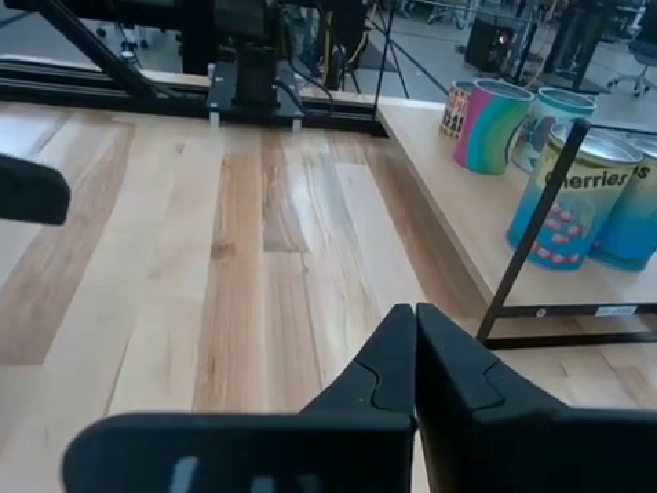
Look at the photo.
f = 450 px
1. Relative to the surface at (347, 360), how far back does the surface at (17, 75) sit, in centimeters? Answer in JSON.
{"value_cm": 30.8}
2. Work out how far the black frame post at (532, 234) is from the camera's viewpoint. Answer in centimeters. Answer in JSON.
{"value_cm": 27.1}
3. Which is farther out, the surface at (332, 154) or the surface at (504, 313)? Answer in JSON.
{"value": "surface at (332, 154)"}
4. Find the depth of the surface at (627, 249). Answer in centimeters. Answer in JSON.
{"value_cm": 34.9}
5. Is the surface at (554, 40) nearer to the point the photo was taken from than the surface at (354, 134)? Answer in JSON.
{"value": false}
